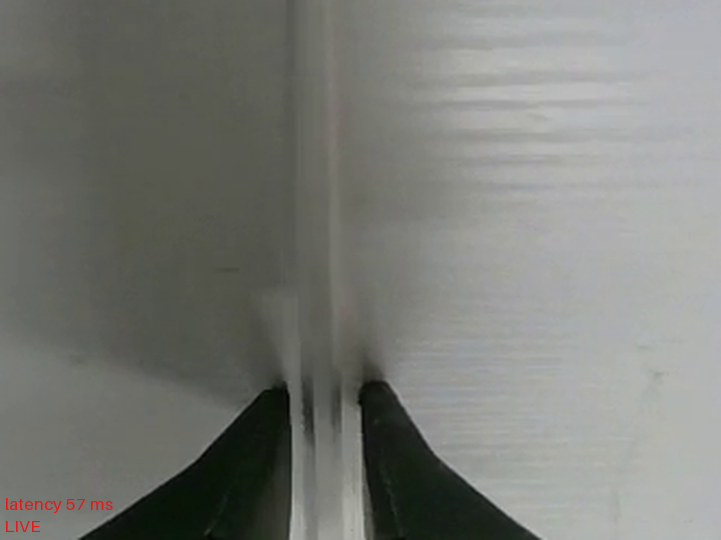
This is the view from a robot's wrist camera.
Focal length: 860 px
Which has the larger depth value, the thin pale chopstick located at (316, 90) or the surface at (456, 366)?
The surface at (456, 366).
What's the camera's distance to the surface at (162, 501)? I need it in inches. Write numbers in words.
Four inches.
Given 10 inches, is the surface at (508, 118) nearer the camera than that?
Yes.
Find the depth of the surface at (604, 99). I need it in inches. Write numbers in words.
Five inches.
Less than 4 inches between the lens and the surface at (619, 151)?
No.
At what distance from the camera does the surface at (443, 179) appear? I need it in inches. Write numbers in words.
Five inches.
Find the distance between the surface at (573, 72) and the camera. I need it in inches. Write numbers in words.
Four inches.
